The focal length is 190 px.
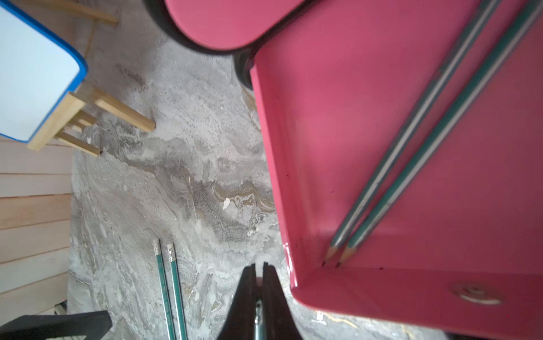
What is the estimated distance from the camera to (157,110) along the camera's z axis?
0.878ft

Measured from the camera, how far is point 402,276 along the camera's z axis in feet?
0.35

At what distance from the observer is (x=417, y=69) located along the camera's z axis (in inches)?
4.05

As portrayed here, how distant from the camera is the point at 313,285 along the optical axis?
0.384 feet

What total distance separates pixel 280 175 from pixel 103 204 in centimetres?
38.6

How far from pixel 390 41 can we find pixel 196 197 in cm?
21.3

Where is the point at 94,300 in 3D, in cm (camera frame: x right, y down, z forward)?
(-32.0, 23.9, 36.6)

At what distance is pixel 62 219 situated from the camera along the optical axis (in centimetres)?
48.4

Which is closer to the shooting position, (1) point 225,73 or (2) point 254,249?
(2) point 254,249

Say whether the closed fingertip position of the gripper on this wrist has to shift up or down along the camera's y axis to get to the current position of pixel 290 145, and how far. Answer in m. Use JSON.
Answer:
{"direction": "up", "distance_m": 0.065}

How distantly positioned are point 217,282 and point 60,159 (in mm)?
556

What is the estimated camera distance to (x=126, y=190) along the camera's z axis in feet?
1.01

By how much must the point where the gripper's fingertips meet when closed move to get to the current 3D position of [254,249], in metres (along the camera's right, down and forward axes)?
(-0.007, 0.021, 0.085)

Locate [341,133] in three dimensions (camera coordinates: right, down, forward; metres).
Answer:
(0.052, -0.021, 0.123)

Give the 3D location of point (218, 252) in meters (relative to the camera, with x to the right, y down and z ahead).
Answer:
(-0.045, 0.084, 0.204)

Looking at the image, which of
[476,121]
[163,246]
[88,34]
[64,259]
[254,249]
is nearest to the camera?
[476,121]

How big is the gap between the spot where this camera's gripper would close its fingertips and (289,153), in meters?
0.07

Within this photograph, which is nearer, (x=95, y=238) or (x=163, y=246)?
(x=163, y=246)

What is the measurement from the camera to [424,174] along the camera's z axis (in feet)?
0.35

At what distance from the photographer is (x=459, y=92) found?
9.4cm

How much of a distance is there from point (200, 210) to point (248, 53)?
0.539ft

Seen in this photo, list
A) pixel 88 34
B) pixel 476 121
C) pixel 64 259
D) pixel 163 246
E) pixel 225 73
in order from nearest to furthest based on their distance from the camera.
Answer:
pixel 476 121, pixel 225 73, pixel 163 246, pixel 88 34, pixel 64 259

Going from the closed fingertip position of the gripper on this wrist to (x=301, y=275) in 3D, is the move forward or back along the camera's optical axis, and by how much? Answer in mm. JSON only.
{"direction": "forward", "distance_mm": 26}

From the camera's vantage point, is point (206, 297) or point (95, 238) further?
point (95, 238)

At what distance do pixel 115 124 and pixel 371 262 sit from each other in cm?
41.0

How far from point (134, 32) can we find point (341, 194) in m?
0.38

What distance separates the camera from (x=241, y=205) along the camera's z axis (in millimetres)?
189
